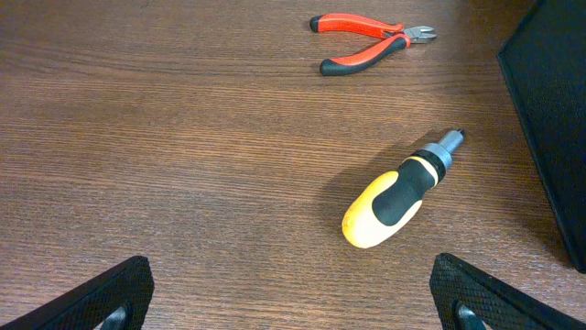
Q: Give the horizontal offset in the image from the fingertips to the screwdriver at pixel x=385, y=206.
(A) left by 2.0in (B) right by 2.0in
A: B
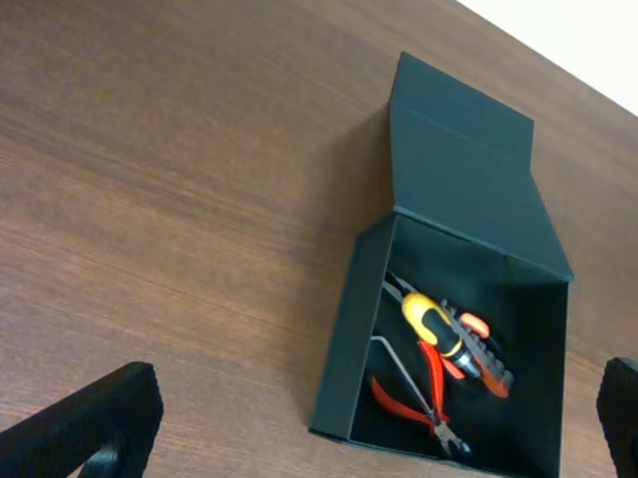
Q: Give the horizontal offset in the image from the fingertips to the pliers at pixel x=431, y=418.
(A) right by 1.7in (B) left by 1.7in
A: A
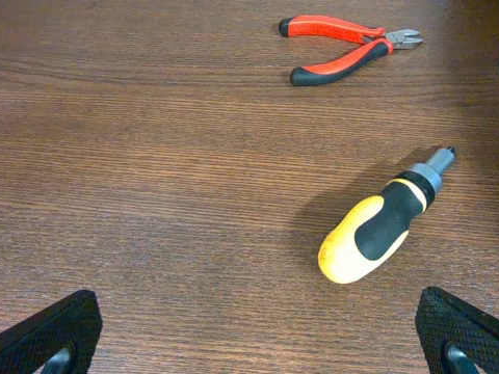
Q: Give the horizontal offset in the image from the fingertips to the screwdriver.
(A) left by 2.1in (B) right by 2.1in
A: B
